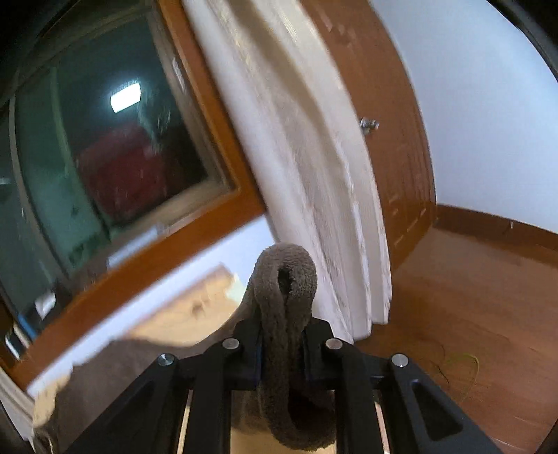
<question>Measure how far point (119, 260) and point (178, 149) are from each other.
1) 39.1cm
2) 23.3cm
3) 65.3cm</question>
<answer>1</answer>
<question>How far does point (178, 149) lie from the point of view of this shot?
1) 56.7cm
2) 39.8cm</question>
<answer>1</answer>
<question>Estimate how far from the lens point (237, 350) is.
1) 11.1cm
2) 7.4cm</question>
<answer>2</answer>
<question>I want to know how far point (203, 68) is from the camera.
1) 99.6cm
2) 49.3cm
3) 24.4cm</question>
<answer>2</answer>
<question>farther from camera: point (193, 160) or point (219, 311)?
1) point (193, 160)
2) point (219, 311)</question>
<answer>1</answer>
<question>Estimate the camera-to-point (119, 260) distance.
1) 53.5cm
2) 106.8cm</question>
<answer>1</answer>
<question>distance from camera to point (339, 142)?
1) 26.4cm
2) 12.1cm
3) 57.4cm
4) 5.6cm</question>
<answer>3</answer>
